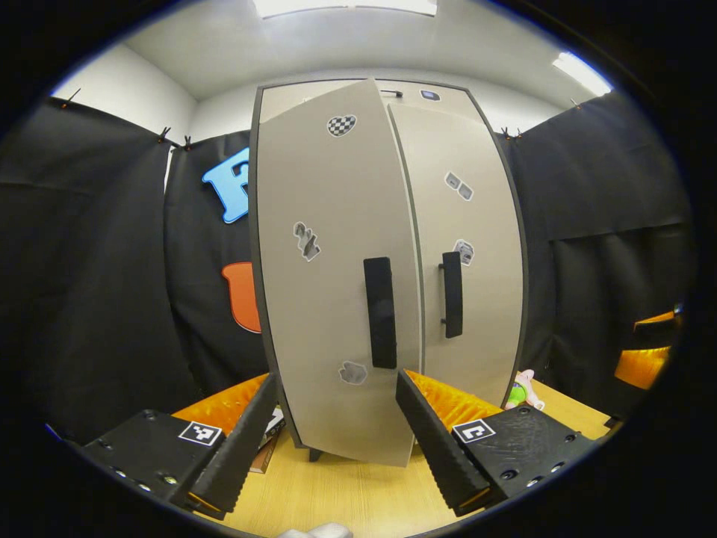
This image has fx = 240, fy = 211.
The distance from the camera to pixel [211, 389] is 31.6 inches.
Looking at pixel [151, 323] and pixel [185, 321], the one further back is pixel [185, 321].
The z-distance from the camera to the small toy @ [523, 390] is 21.7 inches.
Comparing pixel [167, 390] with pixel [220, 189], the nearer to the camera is pixel [167, 390].
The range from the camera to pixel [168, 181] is 27.9 inches.
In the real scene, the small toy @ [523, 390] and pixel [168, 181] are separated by 63.9 inches, point to point.
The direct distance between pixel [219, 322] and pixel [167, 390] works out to 15.7 inches.
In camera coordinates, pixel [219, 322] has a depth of 32.2 inches.
